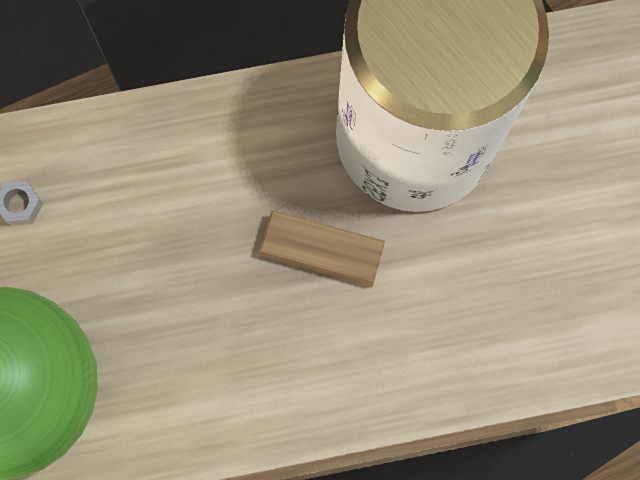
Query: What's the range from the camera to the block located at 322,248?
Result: approximately 48.0 cm
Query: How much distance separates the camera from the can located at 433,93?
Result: approximately 37.9 cm
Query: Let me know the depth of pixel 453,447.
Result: approximately 109.4 cm
